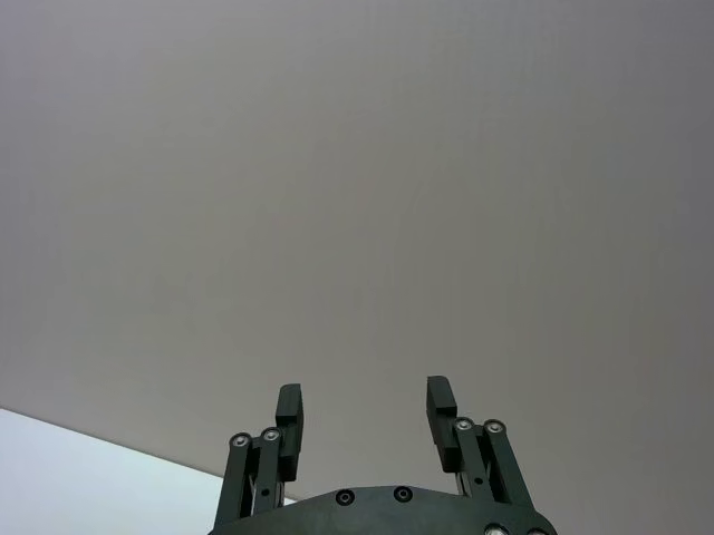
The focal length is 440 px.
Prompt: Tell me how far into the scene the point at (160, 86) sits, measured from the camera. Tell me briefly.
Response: The camera sees the point at (160, 86) at a depth of 14.9 inches.

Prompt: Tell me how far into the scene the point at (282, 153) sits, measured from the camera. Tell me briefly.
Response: The camera sees the point at (282, 153) at a depth of 13.8 inches.

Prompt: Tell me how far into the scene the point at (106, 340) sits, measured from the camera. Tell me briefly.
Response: The camera sees the point at (106, 340) at a depth of 18.6 inches.

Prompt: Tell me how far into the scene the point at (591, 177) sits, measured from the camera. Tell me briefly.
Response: The camera sees the point at (591, 177) at a depth of 10.8 inches.

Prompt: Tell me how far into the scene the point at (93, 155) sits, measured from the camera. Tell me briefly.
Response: The camera sees the point at (93, 155) at a depth of 16.6 inches.

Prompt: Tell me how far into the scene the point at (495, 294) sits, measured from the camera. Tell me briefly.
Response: The camera sees the point at (495, 294) at a depth of 12.4 inches.

